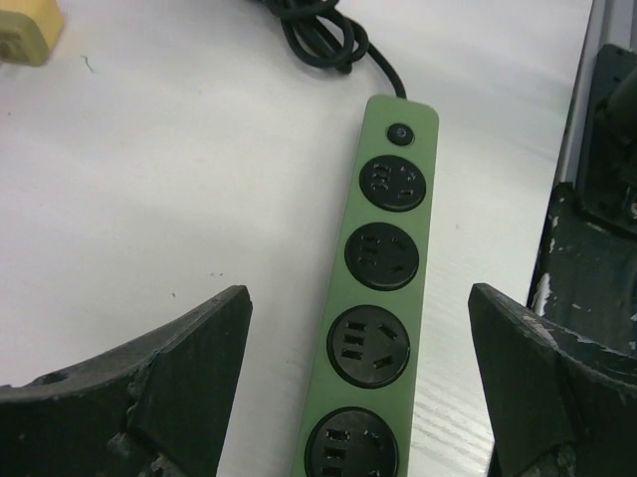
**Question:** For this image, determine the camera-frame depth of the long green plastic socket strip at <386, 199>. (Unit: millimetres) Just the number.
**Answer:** 223

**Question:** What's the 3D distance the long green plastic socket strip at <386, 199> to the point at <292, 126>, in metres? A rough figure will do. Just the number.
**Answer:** 0.09

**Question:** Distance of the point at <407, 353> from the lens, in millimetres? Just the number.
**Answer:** 184

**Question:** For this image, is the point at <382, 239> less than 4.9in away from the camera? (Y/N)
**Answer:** N

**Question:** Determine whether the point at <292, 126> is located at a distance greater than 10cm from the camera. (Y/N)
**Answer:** Y

